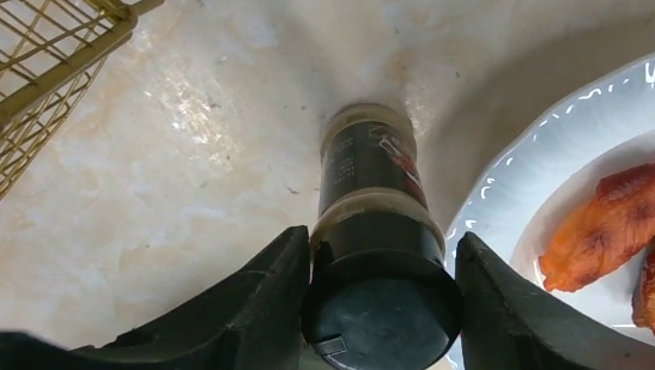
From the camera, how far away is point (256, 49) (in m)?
0.201

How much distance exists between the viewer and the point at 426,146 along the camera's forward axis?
218mm

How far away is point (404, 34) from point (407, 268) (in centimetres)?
10.9

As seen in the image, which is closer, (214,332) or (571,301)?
(214,332)

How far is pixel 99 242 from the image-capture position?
0.832 ft

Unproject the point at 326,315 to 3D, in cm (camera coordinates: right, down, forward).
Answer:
(0.0, 3.1, 12.4)

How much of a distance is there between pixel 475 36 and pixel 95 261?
8.00 inches

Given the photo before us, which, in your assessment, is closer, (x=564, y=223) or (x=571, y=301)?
(x=564, y=223)

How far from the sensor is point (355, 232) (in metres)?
0.129

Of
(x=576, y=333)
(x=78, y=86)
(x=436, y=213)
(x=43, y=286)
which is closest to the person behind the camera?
(x=576, y=333)

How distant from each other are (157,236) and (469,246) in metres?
0.169

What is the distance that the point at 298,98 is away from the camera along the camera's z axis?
21.0cm

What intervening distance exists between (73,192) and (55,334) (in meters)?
0.095

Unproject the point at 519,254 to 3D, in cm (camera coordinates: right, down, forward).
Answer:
(8.3, 3.0, 21.8)

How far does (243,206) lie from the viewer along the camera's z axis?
0.783ft

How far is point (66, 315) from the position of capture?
280 mm

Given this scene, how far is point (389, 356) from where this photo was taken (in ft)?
0.418

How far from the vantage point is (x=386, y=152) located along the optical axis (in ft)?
0.567

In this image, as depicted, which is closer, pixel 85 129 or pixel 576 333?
pixel 576 333

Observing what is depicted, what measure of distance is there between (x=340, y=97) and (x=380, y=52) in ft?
0.080

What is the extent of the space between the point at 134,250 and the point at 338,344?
159mm

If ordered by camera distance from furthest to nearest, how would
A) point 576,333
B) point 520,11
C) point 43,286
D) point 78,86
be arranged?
1. point 43,286
2. point 78,86
3. point 520,11
4. point 576,333

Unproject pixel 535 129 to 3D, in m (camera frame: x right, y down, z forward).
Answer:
(0.070, -0.018, 0.167)
